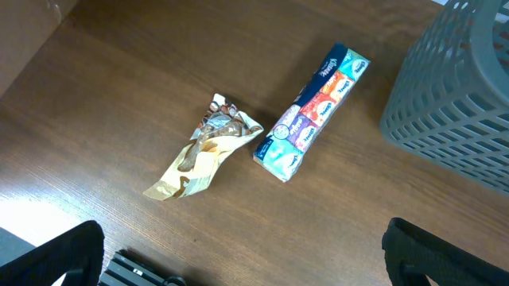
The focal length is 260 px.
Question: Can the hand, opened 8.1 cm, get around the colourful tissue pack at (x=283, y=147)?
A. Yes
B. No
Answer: A. Yes

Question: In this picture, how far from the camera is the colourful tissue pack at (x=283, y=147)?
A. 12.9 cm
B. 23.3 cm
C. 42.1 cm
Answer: C. 42.1 cm

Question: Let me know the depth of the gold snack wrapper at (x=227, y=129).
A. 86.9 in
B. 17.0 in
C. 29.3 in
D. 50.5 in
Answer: B. 17.0 in

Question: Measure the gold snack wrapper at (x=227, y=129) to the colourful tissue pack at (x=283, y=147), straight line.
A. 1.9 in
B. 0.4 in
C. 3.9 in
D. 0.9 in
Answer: C. 3.9 in

